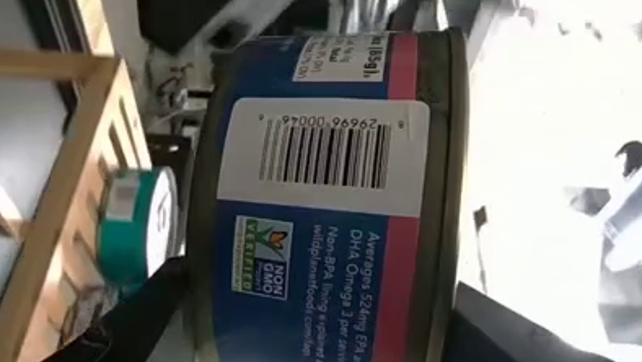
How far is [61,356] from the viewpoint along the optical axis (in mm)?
63

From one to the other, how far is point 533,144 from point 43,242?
317.9 cm

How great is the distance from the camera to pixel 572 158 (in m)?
2.95

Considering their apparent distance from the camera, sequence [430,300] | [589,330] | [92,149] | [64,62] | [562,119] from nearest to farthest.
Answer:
[430,300], [92,149], [64,62], [589,330], [562,119]

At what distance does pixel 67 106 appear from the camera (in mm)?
656

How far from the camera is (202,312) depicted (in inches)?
3.69

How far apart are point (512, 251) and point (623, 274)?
53.8 cm

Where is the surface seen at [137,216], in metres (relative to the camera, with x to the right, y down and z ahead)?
(-0.114, 0.022, 0.318)

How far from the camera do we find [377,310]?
0.282ft

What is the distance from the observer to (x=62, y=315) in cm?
26.9

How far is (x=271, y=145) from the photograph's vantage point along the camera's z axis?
0.09 m

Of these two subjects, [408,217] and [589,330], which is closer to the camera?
[408,217]

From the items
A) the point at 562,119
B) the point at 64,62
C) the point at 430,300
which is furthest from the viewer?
the point at 562,119

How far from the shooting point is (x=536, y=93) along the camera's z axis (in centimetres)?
321.0

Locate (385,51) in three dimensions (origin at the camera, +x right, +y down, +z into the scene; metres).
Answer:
(0.011, -0.024, 0.100)

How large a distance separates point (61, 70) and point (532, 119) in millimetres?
3162

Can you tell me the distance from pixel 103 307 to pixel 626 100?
306.8 cm

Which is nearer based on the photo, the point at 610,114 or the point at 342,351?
the point at 342,351

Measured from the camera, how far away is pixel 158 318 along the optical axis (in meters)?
0.07

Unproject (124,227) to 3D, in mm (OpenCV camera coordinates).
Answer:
(-121, 29, 315)

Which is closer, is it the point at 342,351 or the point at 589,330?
the point at 342,351

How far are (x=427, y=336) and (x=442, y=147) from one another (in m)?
0.03

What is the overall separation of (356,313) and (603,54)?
3.30m
